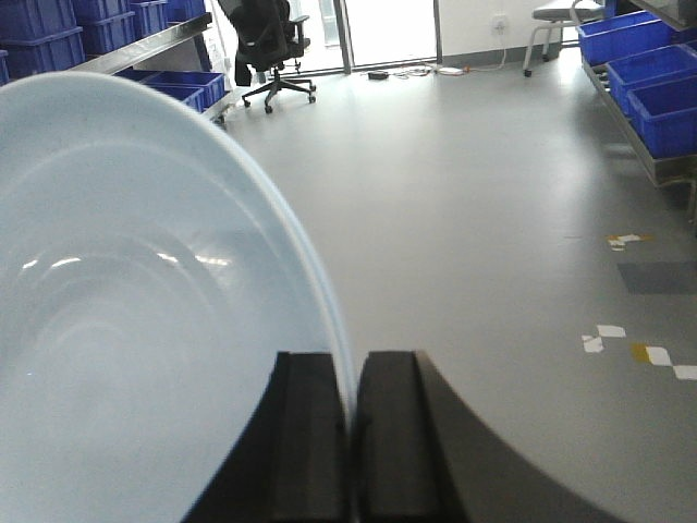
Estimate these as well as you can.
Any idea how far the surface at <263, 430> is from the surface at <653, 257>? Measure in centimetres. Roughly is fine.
196 centimeters.
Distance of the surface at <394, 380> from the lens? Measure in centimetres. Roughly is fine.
10 centimeters.
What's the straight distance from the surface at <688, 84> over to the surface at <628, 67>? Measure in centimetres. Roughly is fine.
53 centimeters.
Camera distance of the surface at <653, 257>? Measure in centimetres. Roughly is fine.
177 centimeters.
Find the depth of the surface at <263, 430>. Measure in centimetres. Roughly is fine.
9 centimeters.
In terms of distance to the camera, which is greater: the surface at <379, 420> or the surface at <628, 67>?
The surface at <628, 67>.
